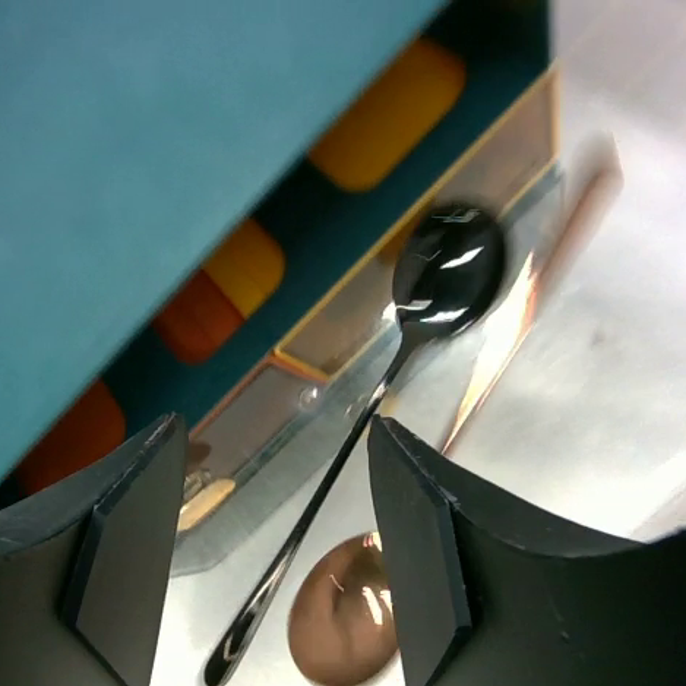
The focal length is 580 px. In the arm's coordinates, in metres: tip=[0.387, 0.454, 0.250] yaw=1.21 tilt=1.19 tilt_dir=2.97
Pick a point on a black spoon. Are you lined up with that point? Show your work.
Black spoon: at (452, 259)
Spot straight below the gripper: (285, 432)
Gap right in the image ~ 0.040 m
Gap up in the image ~ 0.067 m
Image right, in the arm's axes = (cos(yaw), sin(yaw)) = (cos(1.21), sin(1.21)) = (0.353, 0.936)
Image up, in the arm's axes = (-sin(yaw), cos(yaw)) = (-0.936, 0.353)
Move = gap right * image right + gap up * image up = 0.040 * (0.353, 0.936) + 0.067 * (-0.936, 0.353) = (-0.049, 0.061) m
Goal = tip + move = (0.387, 0.454) + (-0.049, 0.061) = (0.338, 0.515) m
Distance to move = sqrt((-0.049)**2 + 0.061**2) = 0.078 m
Lined up (within 0.02 m)? 0.078 >= 0.02, so no
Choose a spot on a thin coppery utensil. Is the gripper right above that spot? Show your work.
Thin coppery utensil: at (511, 321)
Spot straight below the gripper: (285, 432)
Gap right in the image ~ 0.047 m
Gap up in the image ~ 0.098 m
Image right, in the arm's axes = (cos(yaw), sin(yaw)) = (cos(1.21), sin(1.21)) = (0.353, 0.936)
Image up, in the arm's axes = (-sin(yaw), cos(yaw)) = (-0.936, 0.353)
Move = gap right * image right + gap up * image up = 0.047 * (0.353, 0.936) + 0.098 * (-0.936, 0.353) = (-0.075, 0.079) m
Goal = tip + move = (0.387, 0.454) + (-0.075, 0.079) = (0.312, 0.533) m
Distance to move = sqrt((-0.075)**2 + 0.079**2) = 0.109 m
Lined up (within 0.02 m)? 0.109 >= 0.02, so no
